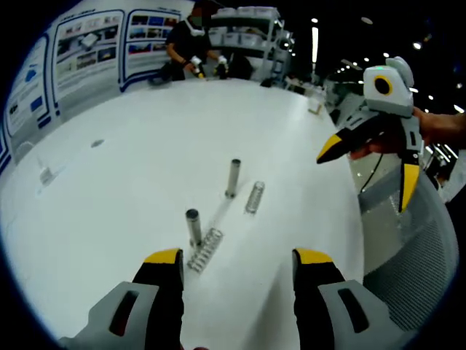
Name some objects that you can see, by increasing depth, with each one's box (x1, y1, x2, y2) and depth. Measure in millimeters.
silver metal cylinder: [186, 209, 202, 246]; 115 mm
metal spring: [187, 228, 224, 273]; 140 mm
metal spring: [245, 182, 265, 214]; 201 mm
silver metal cylinder: [225, 159, 241, 198]; 206 mm

